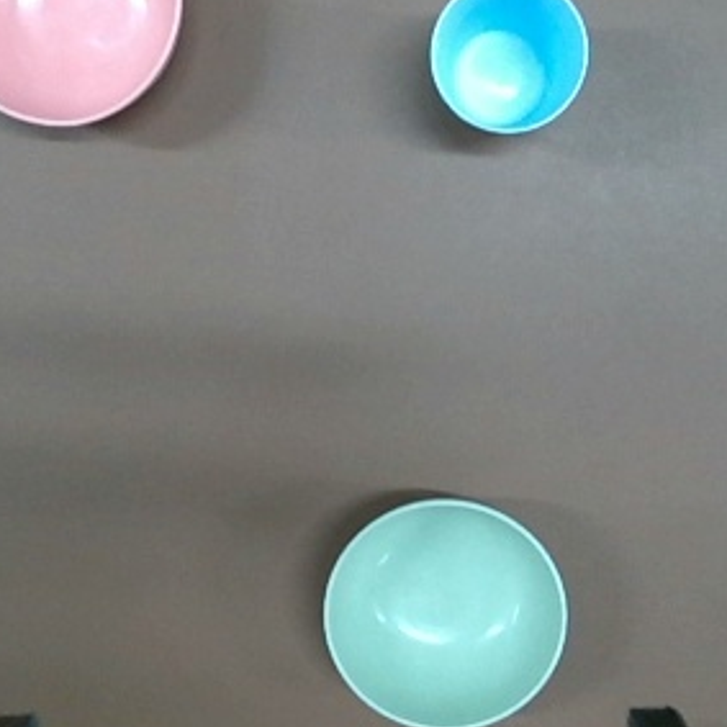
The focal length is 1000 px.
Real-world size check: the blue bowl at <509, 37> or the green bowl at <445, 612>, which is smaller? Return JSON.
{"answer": "blue bowl"}
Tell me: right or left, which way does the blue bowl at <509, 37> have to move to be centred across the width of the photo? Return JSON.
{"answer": "left"}
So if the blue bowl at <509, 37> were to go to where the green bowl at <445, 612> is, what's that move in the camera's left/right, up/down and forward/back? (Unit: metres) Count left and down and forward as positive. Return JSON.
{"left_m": 0.034, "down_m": 0.332, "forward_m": 0.049}
